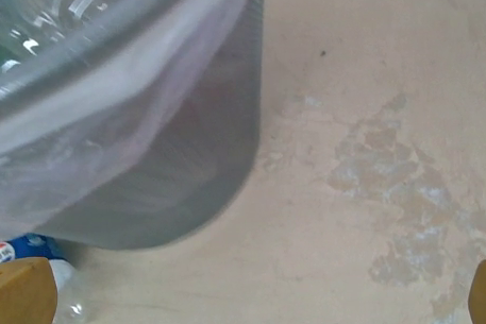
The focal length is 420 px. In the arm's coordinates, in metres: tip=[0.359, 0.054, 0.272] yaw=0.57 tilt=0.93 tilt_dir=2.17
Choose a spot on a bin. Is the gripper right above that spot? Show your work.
Bin: pixel (116, 141)
Spot straight below the gripper: (278, 318)
Offset right in the picture ~ -0.052 m
Offset up in the picture ~ 0.050 m
Picture right, in the arm's axes = (cos(yaw), sin(yaw)) = (cos(0.57), sin(0.57)) = (0.842, 0.540)
Picture up, in the arm's axes = (-sin(yaw), cos(yaw)) = (-0.540, 0.842)
Move = offset right * picture right + offset up * picture up = -0.052 * (0.842, 0.540) + 0.050 * (-0.540, 0.842) = (-0.071, 0.014) m
Target = tip + move = (0.359, 0.054) + (-0.071, 0.014) = (0.288, 0.068) m
Length of the move = sqrt((-0.071)**2 + 0.014**2) = 0.072 m
Lined up (within 0.02 m)? 0.072 >= 0.02, so no
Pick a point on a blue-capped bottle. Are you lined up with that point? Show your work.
Blue-capped bottle: pixel (68, 321)
Spot straight below the gripper: (278, 318)
Offset right in the picture ~ -0.157 m
Offset up in the picture ~ -0.003 m
Picture right, in the arm's axes = (cos(yaw), sin(yaw)) = (cos(0.57), sin(0.57)) = (0.842, 0.540)
Picture up, in the arm's axes = (-sin(yaw), cos(yaw)) = (-0.540, 0.842)
Move = offset right * picture right + offset up * picture up = -0.157 * (0.842, 0.540) + (-0.003) * (-0.540, 0.842) = (-0.131, -0.087) m
Target = tip + move = (0.359, 0.054) + (-0.131, -0.087) = (0.228, -0.033) m
Length of the move = sqrt((-0.131)**2 + (-0.087)**2) = 0.157 m
Lined up (within 0.02 m)? 0.157 >= 0.02, so no
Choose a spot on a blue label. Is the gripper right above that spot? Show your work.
Blue label: pixel (33, 244)
Spot straight below the gripper: (278, 318)
Offset right in the picture ~ -0.178 m
Offset up in the picture ~ 0.048 m
Picture right, in the arm's axes = (cos(yaw), sin(yaw)) = (cos(0.57), sin(0.57)) = (0.842, 0.540)
Picture up, in the arm's axes = (-sin(yaw), cos(yaw)) = (-0.540, 0.842)
Move = offset right * picture right + offset up * picture up = -0.178 * (0.842, 0.540) + 0.048 * (-0.540, 0.842) = (-0.176, -0.056) m
Target = tip + move = (0.359, 0.054) + (-0.176, -0.056) = (0.183, -0.002) m
Length of the move = sqrt((-0.176)**2 + (-0.056)**2) = 0.185 m
Lined up (within 0.02 m)? 0.185 >= 0.02, so no
